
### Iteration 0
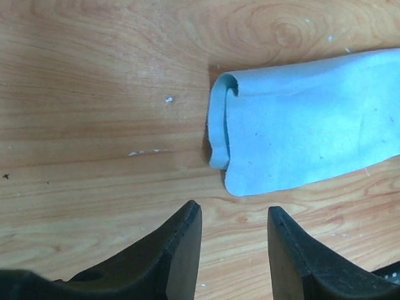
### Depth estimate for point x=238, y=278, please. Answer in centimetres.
20.1

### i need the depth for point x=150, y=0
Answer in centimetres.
13.2


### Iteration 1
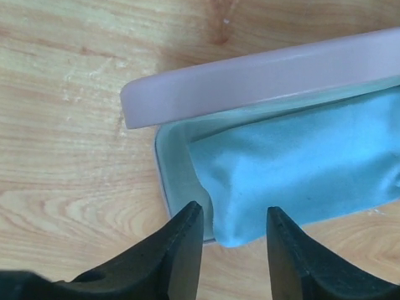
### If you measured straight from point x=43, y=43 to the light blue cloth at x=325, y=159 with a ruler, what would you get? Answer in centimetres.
15.1

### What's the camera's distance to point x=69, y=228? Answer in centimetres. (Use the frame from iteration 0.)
14.9

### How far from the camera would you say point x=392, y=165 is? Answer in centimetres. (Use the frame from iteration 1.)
19.1


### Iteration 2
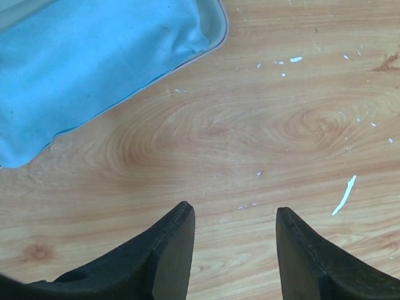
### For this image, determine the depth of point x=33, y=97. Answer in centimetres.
19.4


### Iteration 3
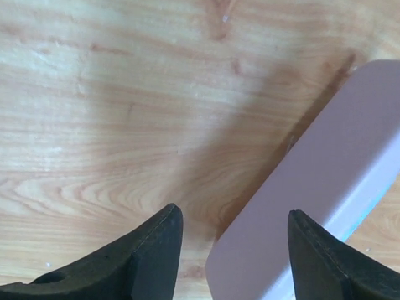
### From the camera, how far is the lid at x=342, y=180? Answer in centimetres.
16.5


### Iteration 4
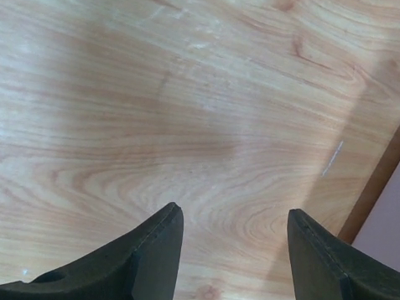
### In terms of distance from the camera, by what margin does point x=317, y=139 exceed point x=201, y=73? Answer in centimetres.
2.8

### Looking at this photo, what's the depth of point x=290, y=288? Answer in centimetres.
22.1

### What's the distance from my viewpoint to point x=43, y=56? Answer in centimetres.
14.3

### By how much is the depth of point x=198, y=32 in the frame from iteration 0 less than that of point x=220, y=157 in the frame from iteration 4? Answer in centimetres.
3.4

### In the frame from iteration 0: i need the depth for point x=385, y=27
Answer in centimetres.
18.2

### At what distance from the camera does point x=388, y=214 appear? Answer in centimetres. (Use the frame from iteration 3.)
27.6

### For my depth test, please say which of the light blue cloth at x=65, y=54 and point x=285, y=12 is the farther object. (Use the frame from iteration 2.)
point x=285, y=12

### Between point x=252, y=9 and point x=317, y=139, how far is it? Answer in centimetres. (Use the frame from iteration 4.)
7.5

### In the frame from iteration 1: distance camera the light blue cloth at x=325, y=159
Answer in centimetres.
18.9

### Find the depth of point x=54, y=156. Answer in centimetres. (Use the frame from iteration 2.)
21.0

